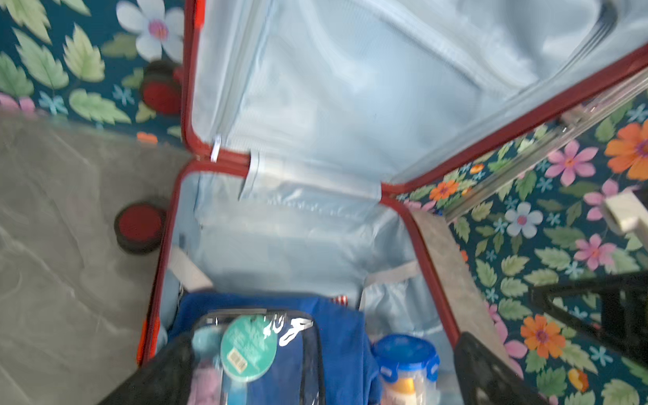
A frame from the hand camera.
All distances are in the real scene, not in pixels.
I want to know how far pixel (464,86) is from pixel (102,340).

0.501 meters

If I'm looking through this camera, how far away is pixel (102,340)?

0.301 meters

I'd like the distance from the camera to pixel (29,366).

0.265 meters

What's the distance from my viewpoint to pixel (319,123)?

0.362 meters

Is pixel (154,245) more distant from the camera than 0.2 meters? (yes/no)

yes

